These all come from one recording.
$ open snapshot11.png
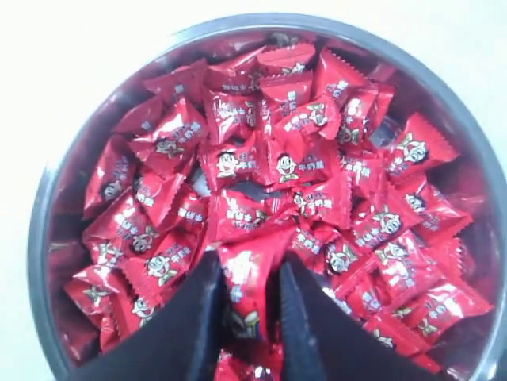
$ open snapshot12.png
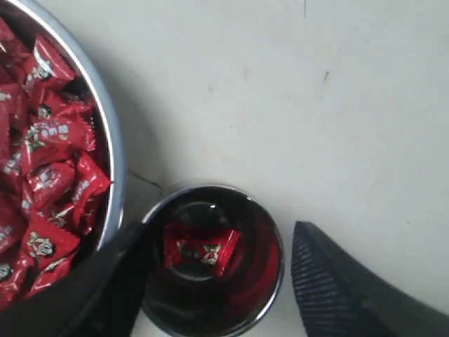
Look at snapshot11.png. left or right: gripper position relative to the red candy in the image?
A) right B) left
A)
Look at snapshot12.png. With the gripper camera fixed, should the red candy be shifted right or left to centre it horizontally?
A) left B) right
B)
